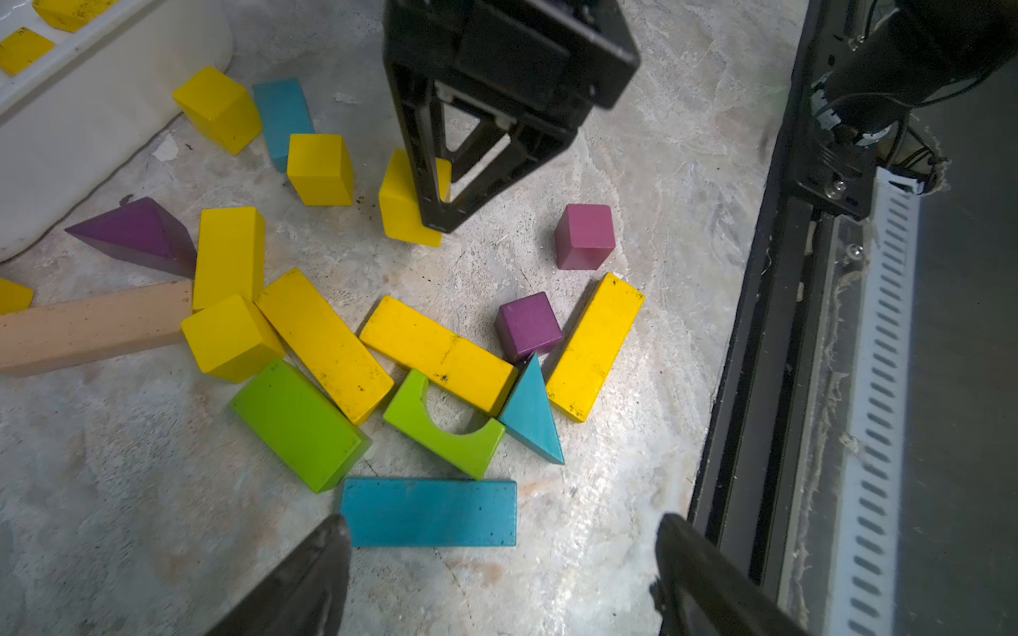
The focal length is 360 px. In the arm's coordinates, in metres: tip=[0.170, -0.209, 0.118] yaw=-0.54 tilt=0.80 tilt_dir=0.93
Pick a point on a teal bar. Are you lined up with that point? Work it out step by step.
Teal bar: pixel (430, 512)
Spot straight below the gripper: (484, 489)
Error right in the picture ≈ -0.027 m
Error up in the picture ≈ -0.011 m
Picture right, in the arm's axes = (cos(yaw), sin(yaw)) = (cos(-0.54), sin(-0.54)) = (0.858, -0.514)
Picture up, in the arm's axes = (-sin(yaw), cos(yaw)) = (0.514, 0.858)
Move = error right × picture right + error up × picture up = -0.027 × (0.858, -0.514) + (-0.011) × (0.514, 0.858) = (-0.029, 0.004) m
Goal = tip + move = (0.170, -0.209) + (-0.029, 0.004) = (0.141, -0.205) m
Length of the move = √((-0.029)² + 0.004²) = 0.029 m
Lined up (within 0.02 m)? 0.029 ≥ 0.02, so no
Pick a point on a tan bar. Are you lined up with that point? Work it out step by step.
Tan bar: pixel (93, 327)
Spot straight below the gripper: (484, 489)
Error right in the picture ≈ -0.206 m
Error up in the picture ≈ 0.076 m
Picture right, in the arm's axes = (cos(yaw), sin(yaw)) = (cos(-0.54), sin(-0.54)) = (0.858, -0.514)
Picture up, in the arm's axes = (-sin(yaw), cos(yaw)) = (0.514, 0.858)
Move = error right × picture right + error up × picture up = -0.206 × (0.858, -0.514) + 0.076 × (0.514, 0.858) = (-0.138, 0.171) m
Goal = tip + move = (0.170, -0.209) + (-0.138, 0.171) = (0.032, -0.038) m
Length of the move = √((-0.138)² + 0.171²) = 0.220 m
Lined up (within 0.02 m)? 0.220 ≥ 0.02, so no
